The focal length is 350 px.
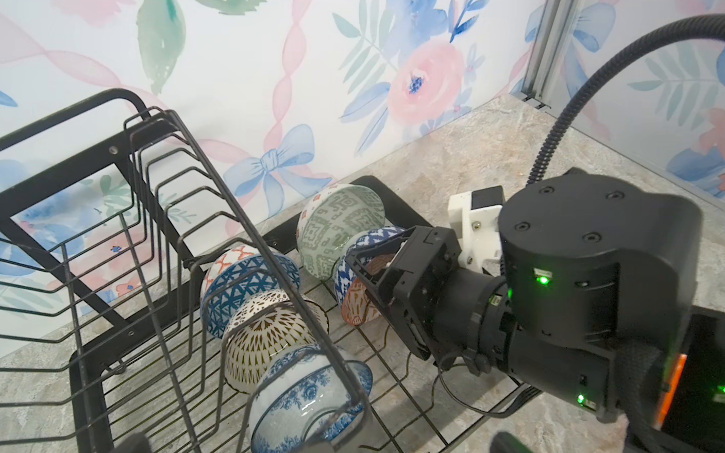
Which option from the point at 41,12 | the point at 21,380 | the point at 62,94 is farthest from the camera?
the point at 21,380

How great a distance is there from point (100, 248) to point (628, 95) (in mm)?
801

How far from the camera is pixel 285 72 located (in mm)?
439

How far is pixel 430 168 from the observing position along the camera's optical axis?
57.3 cm

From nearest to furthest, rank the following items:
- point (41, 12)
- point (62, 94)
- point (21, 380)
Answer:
point (41, 12) → point (62, 94) → point (21, 380)

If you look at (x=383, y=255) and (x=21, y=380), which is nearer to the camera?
(x=383, y=255)

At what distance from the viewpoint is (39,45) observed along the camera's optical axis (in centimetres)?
29.3

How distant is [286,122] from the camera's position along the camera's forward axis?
0.479 m

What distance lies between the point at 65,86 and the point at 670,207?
0.461 metres

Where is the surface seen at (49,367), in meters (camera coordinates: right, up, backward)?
(-0.408, -0.171, -0.391)

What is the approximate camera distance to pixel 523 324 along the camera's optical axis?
18.2 cm

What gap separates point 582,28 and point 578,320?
2.019 ft

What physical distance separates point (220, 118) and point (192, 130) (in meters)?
0.037

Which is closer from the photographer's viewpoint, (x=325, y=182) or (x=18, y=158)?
(x=18, y=158)

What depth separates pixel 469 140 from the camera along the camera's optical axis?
60.5 centimetres

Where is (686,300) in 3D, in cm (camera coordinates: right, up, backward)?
(12.3, -2.7, -14.8)

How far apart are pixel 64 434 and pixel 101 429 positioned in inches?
3.06

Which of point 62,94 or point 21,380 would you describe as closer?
point 62,94

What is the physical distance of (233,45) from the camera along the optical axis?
388 millimetres

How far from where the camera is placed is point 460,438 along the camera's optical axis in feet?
1.035

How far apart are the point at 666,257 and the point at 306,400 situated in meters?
0.219

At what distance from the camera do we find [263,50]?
410 millimetres

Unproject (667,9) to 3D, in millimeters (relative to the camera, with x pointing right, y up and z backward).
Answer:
(389, 260, -525)
